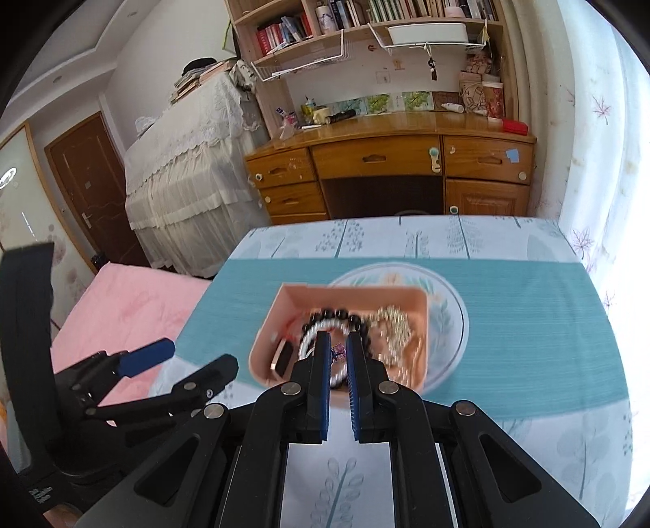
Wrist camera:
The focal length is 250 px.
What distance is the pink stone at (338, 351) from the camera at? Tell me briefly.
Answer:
Maybe 26.9 centimeters.
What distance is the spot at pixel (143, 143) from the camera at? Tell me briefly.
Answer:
Maybe 124.9 centimeters.
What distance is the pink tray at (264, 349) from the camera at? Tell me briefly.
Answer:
Maybe 26.5 centimeters.
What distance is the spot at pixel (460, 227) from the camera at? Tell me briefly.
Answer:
Maybe 38.6 centimeters.
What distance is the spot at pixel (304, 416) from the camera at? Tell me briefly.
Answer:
Maybe 6.9 centimeters.
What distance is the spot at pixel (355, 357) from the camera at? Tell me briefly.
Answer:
Maybe 9.6 centimeters.
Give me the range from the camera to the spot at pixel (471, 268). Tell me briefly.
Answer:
Roughly 31.7 centimeters.
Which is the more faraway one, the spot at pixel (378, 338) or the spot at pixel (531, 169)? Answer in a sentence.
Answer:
The spot at pixel (531, 169) is more distant.
